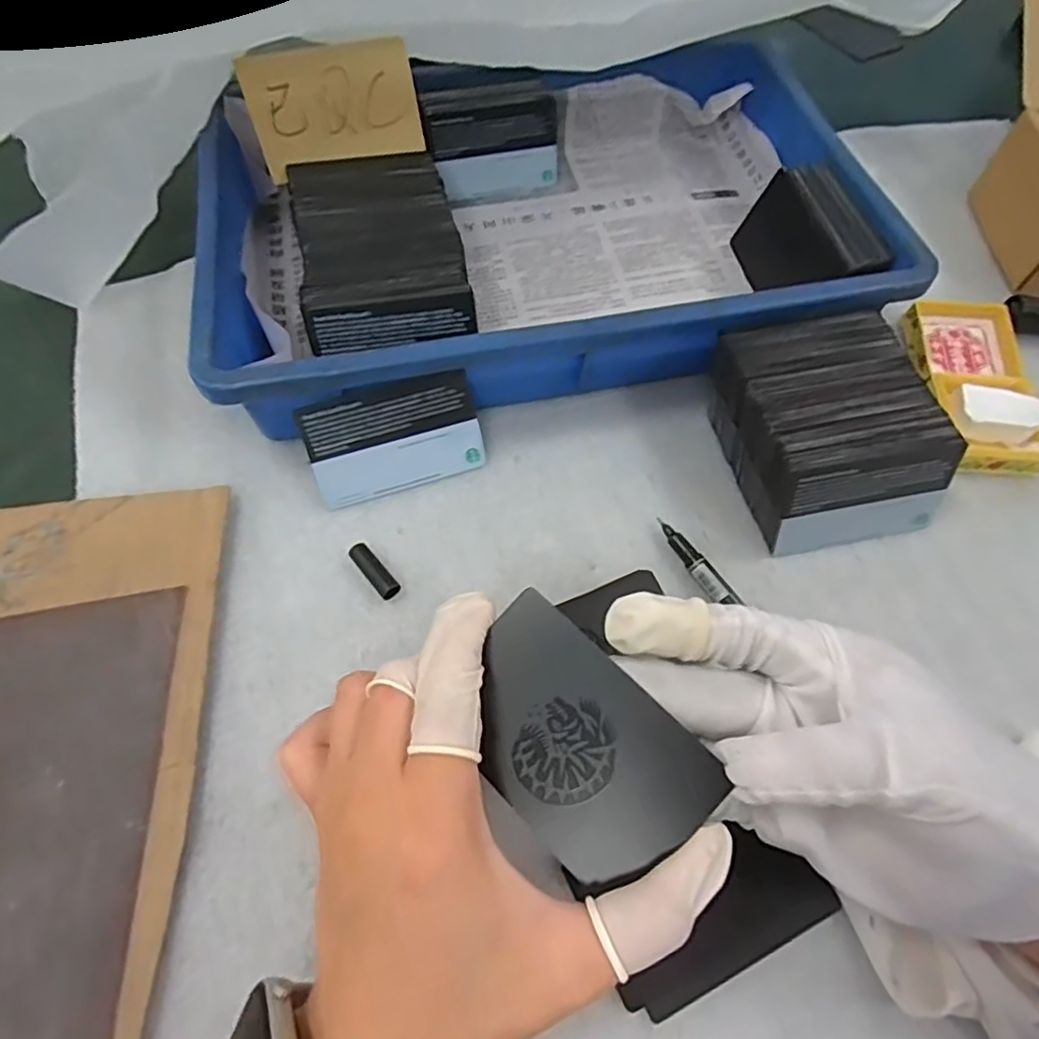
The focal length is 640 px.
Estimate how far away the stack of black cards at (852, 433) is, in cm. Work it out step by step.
Endpoints: (727, 460), (948, 416)
Physical span: about 11.3 cm
Apparent span = sqrt((948 - 727)^2 + (460 - 416)^2) = 225 px
Depth = focal length * physical span / apparent span = 640 * 11.3 / 225 = 32.1 cm
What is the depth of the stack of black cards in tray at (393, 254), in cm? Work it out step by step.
Endpoints: (369, 158), (392, 347)
Physical span: about 10.9 cm
Apparent span = sqrt((392 - 369)^2 + (347 - 158)^2) = 190 px
Depth = focal length * physical span / apparent span = 640 * 10.9 / 190 = 36.7 cm
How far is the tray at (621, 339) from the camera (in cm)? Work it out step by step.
Endpoints: (188, 349), (937, 259)
Physical span: about 44.5 cm
Apparent span = sqrt((937 - 188)^2 + (349 - 259)^2) = 754 px
Depth = focal length * physical span / apparent span = 640 * 44.5 / 754 = 37.8 cm
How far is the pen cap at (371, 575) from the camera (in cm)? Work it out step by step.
Endpoints: (353, 545), (395, 597)
Physical span: about 3.2 cm
Apparent span = sqrt((395 - 353)^2 + (597 - 545)^2) = 67 px
Depth = focal length * physical span / apparent span = 640 * 3.2 / 67 = 30.6 cm
